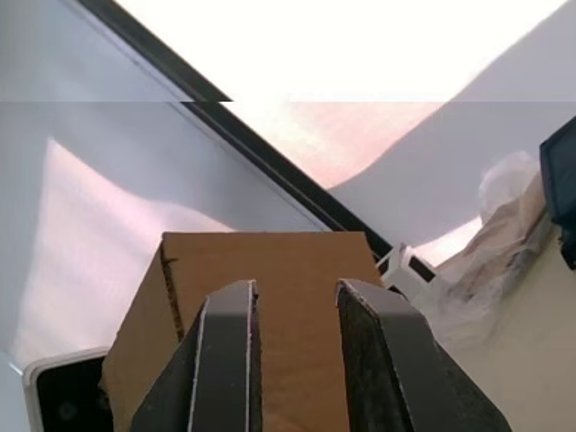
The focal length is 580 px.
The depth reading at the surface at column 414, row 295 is seventy-seven centimetres.
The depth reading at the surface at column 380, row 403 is seven centimetres.
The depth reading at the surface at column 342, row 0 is eighty-four centimetres.
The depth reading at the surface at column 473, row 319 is fifty-nine centimetres.
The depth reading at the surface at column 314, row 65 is ninety-two centimetres.
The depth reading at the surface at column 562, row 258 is fifty-five centimetres.
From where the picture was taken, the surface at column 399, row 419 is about six centimetres away.
